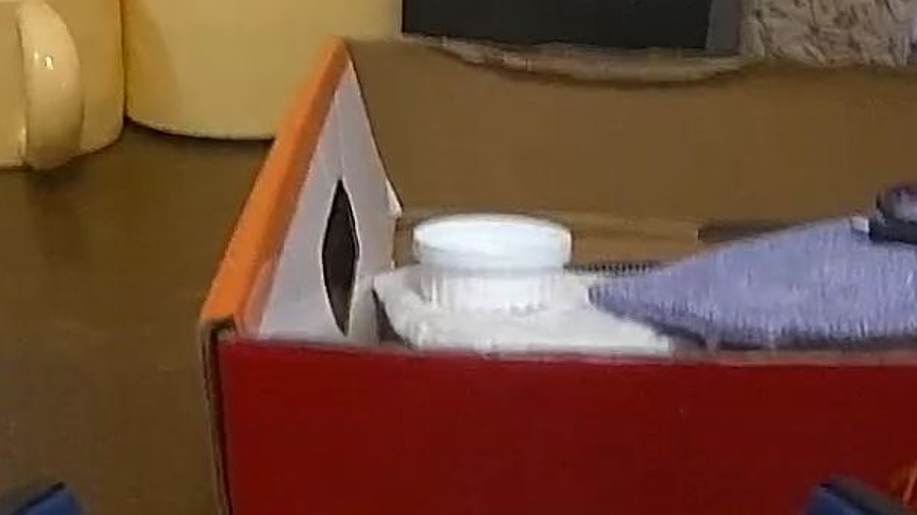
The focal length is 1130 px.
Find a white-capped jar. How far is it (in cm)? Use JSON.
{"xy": [491, 262], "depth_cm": 28.6}
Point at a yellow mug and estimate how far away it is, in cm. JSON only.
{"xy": [14, 86], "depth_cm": 44.7}
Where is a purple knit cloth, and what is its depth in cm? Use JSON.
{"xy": [878, 268], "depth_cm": 24.3}
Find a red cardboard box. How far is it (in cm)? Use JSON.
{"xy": [605, 458], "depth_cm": 18.2}
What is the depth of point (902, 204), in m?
0.291
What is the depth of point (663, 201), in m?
0.410
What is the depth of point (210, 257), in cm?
38.9
